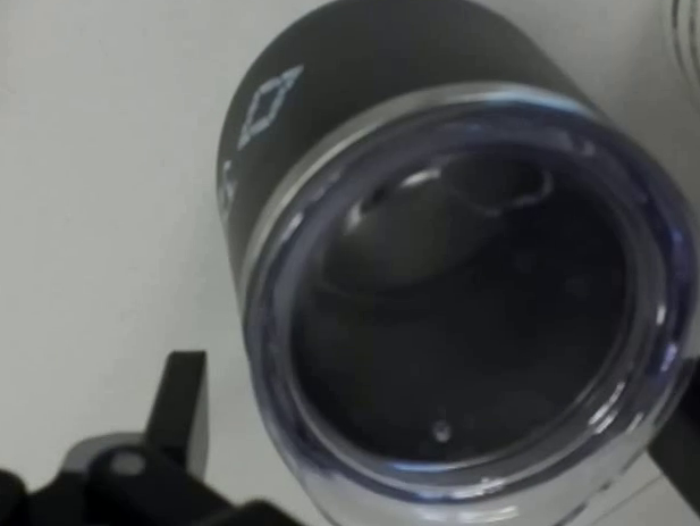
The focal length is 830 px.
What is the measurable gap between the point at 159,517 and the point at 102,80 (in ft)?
0.533

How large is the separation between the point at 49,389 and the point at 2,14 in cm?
12.3

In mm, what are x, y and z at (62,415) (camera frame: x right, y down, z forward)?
(-99, 53, 278)

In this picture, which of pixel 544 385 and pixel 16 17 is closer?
pixel 544 385

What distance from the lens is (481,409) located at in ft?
0.527

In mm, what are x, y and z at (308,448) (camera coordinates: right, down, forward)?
(-8, 34, 151)

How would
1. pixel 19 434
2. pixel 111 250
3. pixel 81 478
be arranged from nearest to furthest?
pixel 81 478 → pixel 111 250 → pixel 19 434

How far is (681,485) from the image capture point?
15.4 centimetres

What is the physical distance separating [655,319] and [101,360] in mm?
181

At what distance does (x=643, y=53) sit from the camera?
10.02 inches

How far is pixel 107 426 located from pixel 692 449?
19.8cm

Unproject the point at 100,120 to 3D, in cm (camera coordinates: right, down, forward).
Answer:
(-7.2, -4.1, 23.6)

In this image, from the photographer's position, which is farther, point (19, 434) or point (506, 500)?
point (19, 434)

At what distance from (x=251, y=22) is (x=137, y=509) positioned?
16.1 cm

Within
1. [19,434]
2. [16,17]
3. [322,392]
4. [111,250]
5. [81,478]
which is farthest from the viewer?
[19,434]

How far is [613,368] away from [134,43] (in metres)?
0.152

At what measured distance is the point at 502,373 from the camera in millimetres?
161

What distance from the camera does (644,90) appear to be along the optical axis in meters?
0.260

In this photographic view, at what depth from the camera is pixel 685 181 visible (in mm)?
276

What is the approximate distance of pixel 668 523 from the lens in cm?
34.9

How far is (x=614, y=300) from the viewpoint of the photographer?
15.5cm

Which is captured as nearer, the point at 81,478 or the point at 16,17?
the point at 81,478

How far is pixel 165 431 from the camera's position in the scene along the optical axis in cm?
12.4
